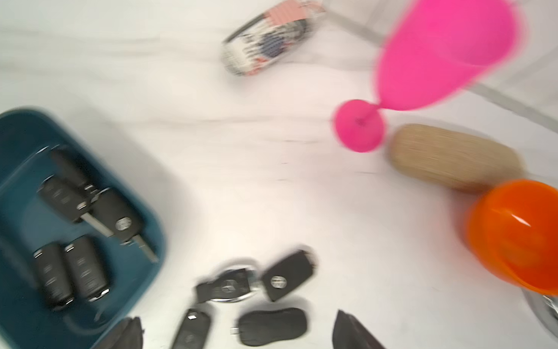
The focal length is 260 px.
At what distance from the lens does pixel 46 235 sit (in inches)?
10.24

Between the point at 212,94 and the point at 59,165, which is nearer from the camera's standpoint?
the point at 59,165

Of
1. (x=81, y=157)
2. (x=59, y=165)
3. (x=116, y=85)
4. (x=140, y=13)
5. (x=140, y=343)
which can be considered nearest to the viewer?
(x=140, y=343)

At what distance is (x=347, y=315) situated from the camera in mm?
96

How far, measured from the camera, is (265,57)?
35.8cm

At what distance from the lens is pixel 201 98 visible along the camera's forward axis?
358mm

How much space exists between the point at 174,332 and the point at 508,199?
0.419 metres

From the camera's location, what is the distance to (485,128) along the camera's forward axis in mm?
441

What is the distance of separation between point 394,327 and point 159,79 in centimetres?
43.0

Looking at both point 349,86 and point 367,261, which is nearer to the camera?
point 367,261

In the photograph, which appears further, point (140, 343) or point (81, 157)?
point (81, 157)

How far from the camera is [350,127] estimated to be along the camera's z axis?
390 millimetres

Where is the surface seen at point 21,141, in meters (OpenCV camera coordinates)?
(-0.305, -0.037, 0.257)

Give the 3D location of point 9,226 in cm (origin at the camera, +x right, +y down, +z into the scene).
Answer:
(-32.4, 5.8, 25.3)

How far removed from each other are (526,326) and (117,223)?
0.502 meters

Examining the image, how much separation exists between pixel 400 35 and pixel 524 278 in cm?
29.4

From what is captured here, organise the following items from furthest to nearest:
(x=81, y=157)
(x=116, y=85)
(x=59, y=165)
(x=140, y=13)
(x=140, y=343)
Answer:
(x=140, y=13) → (x=116, y=85) → (x=81, y=157) → (x=59, y=165) → (x=140, y=343)

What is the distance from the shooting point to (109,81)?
0.336 meters

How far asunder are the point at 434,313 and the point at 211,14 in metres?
0.496

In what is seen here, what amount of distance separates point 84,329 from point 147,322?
0.067 meters

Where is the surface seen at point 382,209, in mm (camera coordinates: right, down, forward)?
(133, 44, 365)

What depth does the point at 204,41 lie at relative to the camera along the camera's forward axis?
1.268 ft

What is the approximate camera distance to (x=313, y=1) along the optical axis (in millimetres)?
443
